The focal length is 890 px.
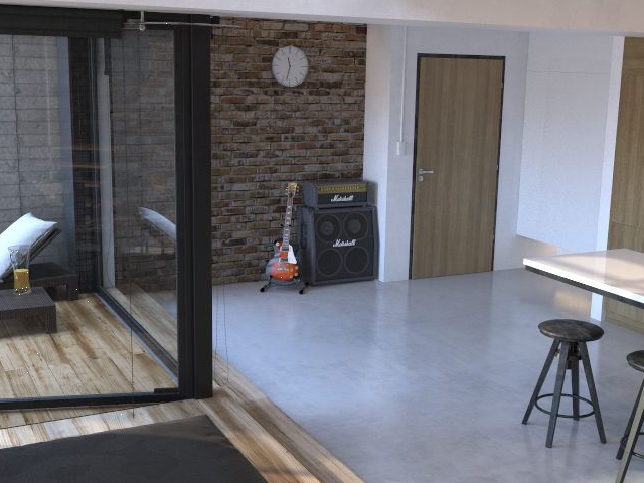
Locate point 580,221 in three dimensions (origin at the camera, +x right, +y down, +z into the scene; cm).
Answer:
(239, -18, 817)

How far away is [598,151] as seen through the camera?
789 centimetres

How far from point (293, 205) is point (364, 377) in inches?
112

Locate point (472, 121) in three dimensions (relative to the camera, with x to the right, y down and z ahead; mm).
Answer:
(1445, -1155, 8520)

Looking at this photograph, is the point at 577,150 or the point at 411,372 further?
the point at 577,150

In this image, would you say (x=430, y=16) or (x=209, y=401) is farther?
(x=209, y=401)

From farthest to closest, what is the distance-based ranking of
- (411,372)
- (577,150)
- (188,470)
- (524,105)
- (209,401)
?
(524,105)
(577,150)
(411,372)
(209,401)
(188,470)

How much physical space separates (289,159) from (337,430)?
3740 millimetres

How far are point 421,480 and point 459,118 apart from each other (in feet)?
15.5

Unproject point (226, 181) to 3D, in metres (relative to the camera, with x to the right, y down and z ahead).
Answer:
(-0.85, -0.54, 8.05)

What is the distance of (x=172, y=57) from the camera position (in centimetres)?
458

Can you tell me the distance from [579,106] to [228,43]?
321 cm

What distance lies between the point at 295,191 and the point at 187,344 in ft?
11.8

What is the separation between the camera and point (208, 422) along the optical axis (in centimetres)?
374

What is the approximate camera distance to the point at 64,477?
3181 mm

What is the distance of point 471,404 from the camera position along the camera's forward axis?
544 cm

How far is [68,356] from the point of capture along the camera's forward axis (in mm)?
4805

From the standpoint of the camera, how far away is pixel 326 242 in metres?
8.20

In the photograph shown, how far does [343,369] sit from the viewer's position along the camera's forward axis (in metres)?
6.01

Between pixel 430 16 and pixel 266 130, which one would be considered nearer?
pixel 430 16

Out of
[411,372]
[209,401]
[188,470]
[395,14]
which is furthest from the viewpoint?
[411,372]

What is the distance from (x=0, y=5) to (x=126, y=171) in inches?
37.0

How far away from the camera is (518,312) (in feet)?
24.5
